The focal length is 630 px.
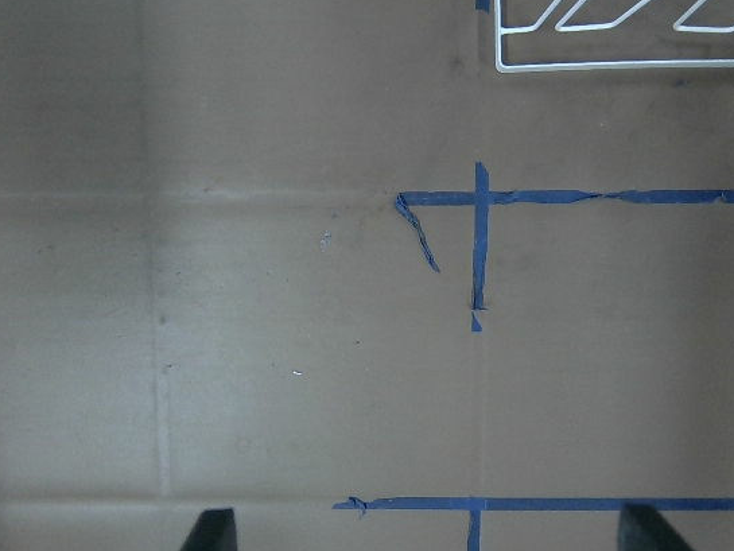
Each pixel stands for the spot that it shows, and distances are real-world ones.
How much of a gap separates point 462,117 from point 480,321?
153 mm

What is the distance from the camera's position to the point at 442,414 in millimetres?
487

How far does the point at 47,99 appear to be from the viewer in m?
0.477

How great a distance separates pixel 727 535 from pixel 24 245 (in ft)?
1.960

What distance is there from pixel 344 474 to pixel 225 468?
9.5 centimetres

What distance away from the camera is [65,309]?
0.491 m

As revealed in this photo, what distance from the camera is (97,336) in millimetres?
491

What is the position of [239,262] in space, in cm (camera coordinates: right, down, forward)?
(-9.8, -1.0, 48.3)

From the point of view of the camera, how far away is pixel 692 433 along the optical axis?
481 millimetres

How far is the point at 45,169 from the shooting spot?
0.481 meters

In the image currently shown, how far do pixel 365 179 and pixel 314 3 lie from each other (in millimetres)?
132

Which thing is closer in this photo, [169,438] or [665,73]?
[665,73]

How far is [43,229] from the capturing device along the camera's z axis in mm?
486

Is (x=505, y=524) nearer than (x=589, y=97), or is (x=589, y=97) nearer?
(x=589, y=97)

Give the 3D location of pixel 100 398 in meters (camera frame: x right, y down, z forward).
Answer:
(-0.211, 0.097, 0.496)

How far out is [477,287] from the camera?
0.478 metres

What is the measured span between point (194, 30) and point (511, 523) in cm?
45.0

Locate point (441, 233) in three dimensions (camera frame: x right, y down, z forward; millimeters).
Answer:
(56, -32, 475)

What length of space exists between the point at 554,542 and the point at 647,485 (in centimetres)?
8.6

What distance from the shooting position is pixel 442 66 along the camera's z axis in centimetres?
46.5
